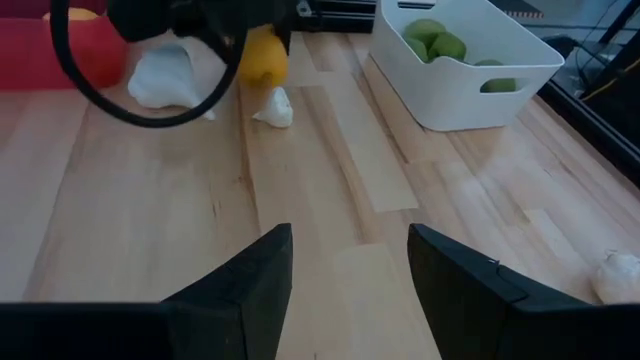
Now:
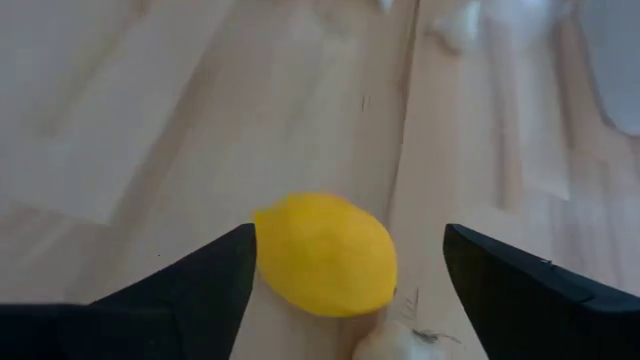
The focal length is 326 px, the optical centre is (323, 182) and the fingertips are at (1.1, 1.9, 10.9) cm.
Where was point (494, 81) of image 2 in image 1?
[323, 136]
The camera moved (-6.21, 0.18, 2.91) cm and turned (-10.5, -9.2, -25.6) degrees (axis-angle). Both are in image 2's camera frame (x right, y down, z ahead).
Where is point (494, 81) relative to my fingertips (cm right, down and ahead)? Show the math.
In image 1: (323, 136)
Lens distortion: small
Without the rotation = (323, 136) rotated by (10.5, 9.2, 25.6) degrees = (410, 90)
Parallax in x = 410 - 494 = -84 px
Pixels from centre = 410 - 323 = 87 px
Depth = (focal length · move right - pixels from centre · move ahead) / parallax = (326 · (-6.21) - 87 · 2.91) / (-84) = (-2024.46 - 253.17) / (-84) = -2277.63 / (-84) = 27.1 cm
Right of the camera = (x - centre x) · depth / focal length = (494 - 323) · 27.1 / 326 = 14.2 cm
Down from the camera = (y - centre y) · depth / focal length = (81 - 182) · 27.1 / 326 = -8.4 cm
From the fingertips = (right, down, depth) - fingertips = (14.2, -8.4, 27.1) - (1.1, 1.9, 10.9) = (13.1, -10.3, 16.2) cm
If I closed now, would that point be between the fingertips? no
